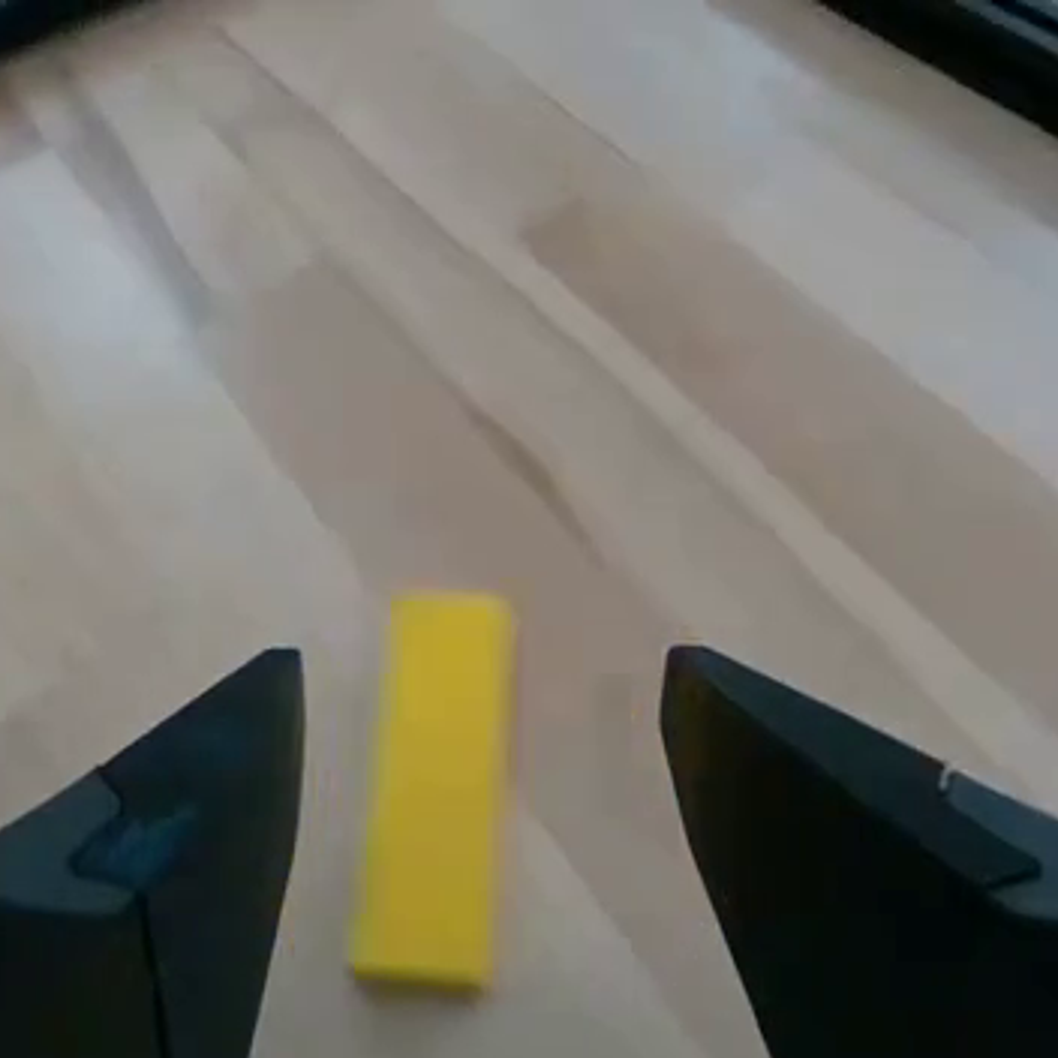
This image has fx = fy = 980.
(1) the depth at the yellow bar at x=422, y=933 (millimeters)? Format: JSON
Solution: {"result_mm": 172}
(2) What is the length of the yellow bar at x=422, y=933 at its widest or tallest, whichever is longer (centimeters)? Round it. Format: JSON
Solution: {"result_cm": 8}
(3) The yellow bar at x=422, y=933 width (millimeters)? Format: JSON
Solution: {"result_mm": 25}
